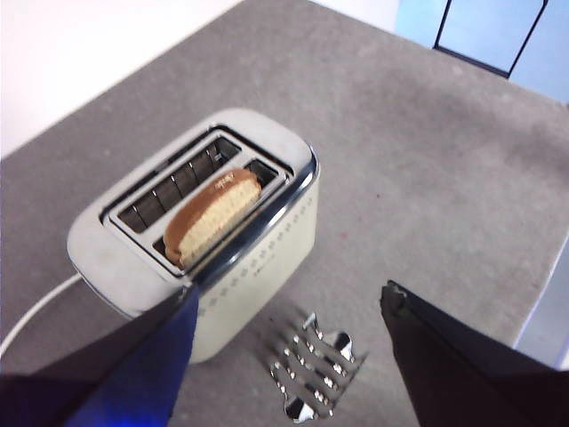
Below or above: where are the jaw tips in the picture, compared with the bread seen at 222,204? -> below
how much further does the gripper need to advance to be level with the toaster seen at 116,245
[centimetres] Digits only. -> 22.7
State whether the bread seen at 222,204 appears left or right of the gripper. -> left
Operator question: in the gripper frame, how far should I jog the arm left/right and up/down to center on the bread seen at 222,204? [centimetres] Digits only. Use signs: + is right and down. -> [-6.0, 4.5]
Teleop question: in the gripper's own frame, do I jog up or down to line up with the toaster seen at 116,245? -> down
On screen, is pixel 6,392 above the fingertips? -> no
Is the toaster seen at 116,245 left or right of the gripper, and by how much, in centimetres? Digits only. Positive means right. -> -16.2
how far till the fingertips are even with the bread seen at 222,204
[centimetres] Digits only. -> 22.1
